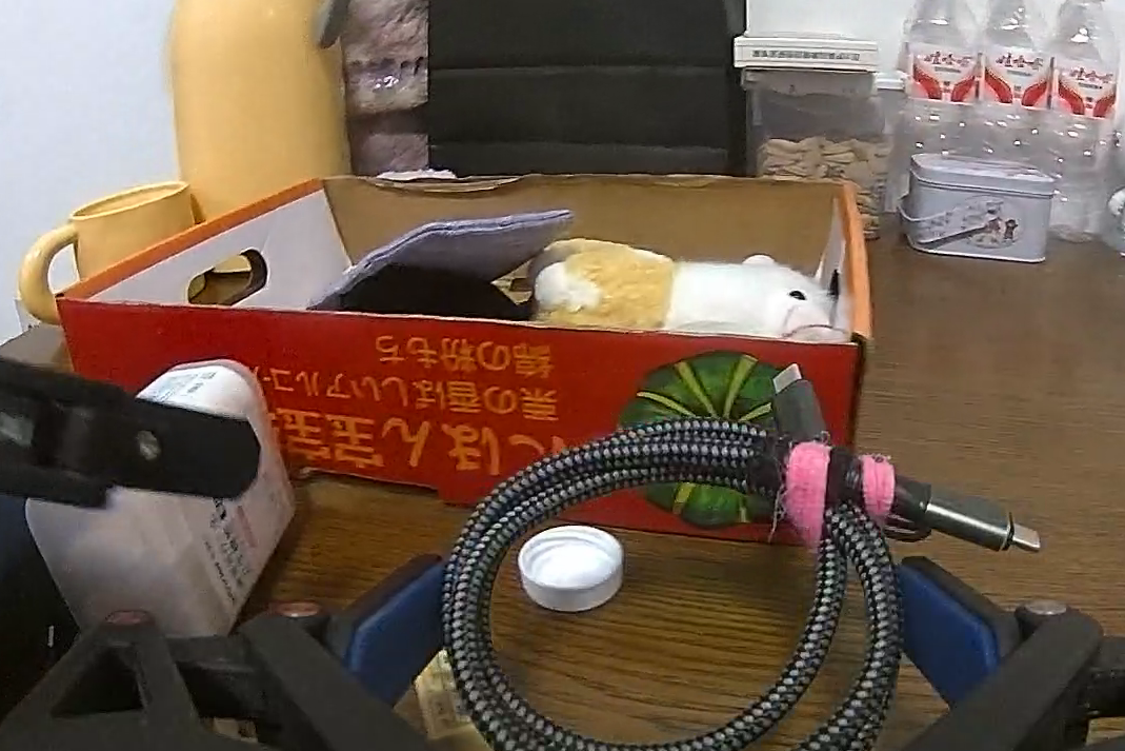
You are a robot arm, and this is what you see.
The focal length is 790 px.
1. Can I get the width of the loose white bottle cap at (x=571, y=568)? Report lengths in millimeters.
Around 31mm across.
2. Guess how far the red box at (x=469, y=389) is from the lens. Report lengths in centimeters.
23.4cm or so.
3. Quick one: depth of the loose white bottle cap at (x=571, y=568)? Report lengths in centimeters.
Approximately 21.8cm.
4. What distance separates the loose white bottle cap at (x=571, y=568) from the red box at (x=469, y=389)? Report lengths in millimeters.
Around 63mm, point to point.
